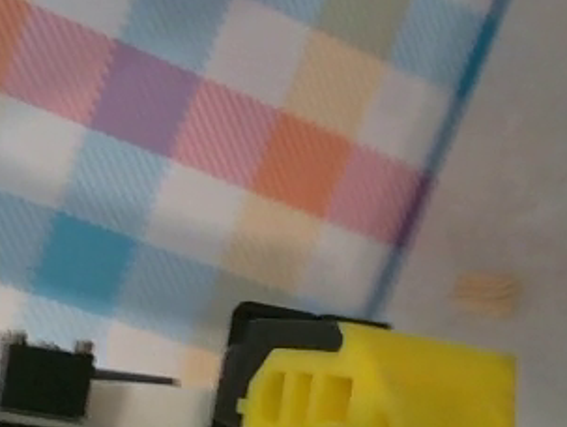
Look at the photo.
Operator: Which one is more distant from the lens: the point at column 537, row 246 or the point at column 6, row 251?
Robot: point at column 6, row 251
Operator: What is the depth value of the point at column 339, row 62? Answer in inches. Leave out the unit.
Robot: 30.7
Operator: What's the camera depth reading for the point at column 554, row 197? Answer in inches. Leave out the unit.
Robot: 23.0
Operator: Need the closer of the point at column 502, row 223 and the point at column 204, row 319 to the camera.
Robot: point at column 502, row 223
Operator: Is the gap between the camera and the point at column 253, row 107 smaller than 20 inches? True or false?
Robot: false
